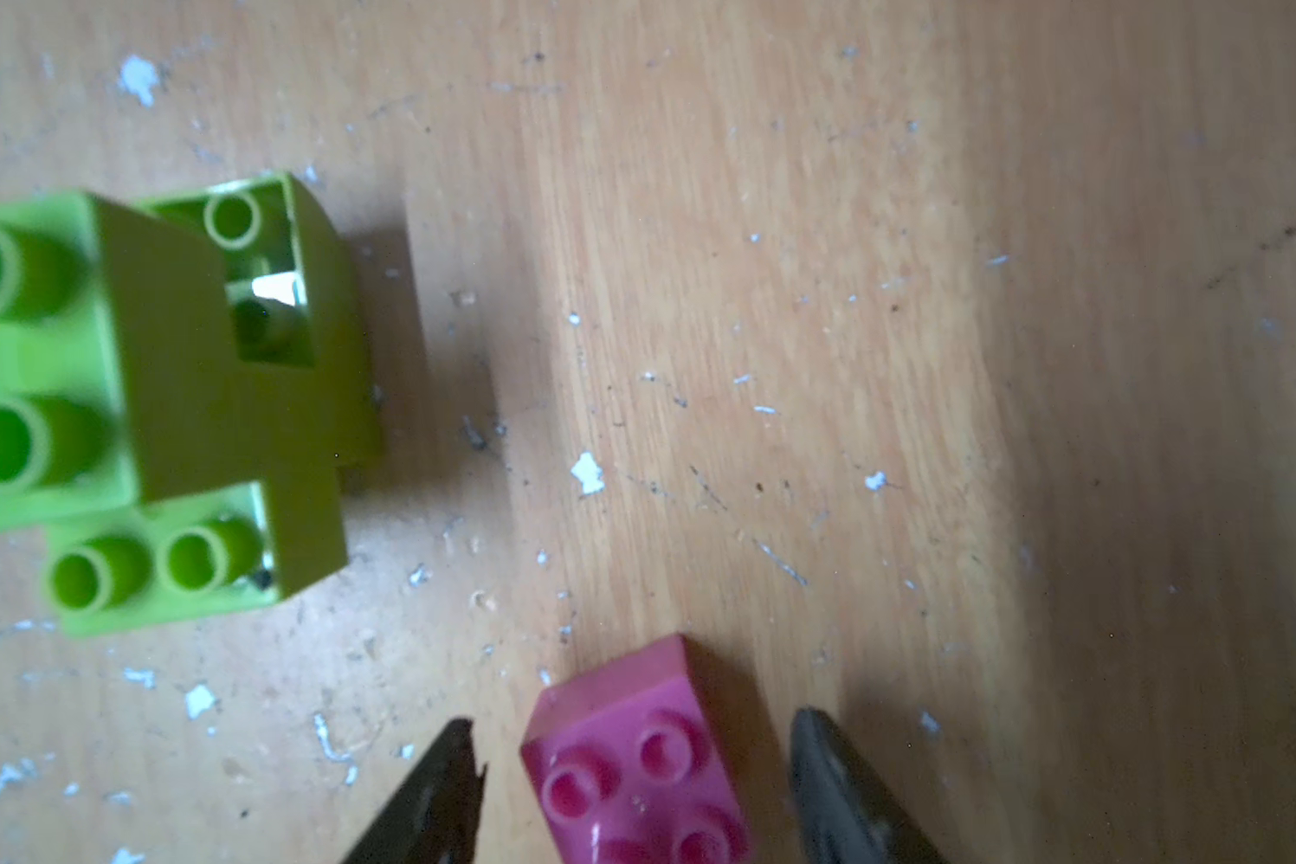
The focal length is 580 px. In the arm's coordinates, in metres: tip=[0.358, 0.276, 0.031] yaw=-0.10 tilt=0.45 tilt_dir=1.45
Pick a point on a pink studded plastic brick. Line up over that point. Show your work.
Pink studded plastic brick: pixel (626, 769)
Spot straight below the gripper: (621, 747)
Offset right in the image ≈ 0.000 m
Offset up in the image ≈ -0.003 m
Image right, in the arm's axes = (cos(yaw), sin(yaw)) = (cos(-0.10), sin(-0.10)) = (0.995, -0.100)
Image up, in the arm's axes = (-sin(yaw), cos(yaw)) = (0.100, 0.995)
Move = offset right * image right + offset up * image up = 0.000 * (0.995, -0.100) + (-0.003) * (0.100, 0.995) = (0.000, -0.003) m
New position = tip + move = (0.358, 0.276) + (0.000, -0.003) = (0.358, 0.273) m
Length of the move = sqrt(0.000^2 + (-0.003)^2) = 0.003 m
Lined up to begin with (within 0.02 m)? 0.003 < 0.02, so yes
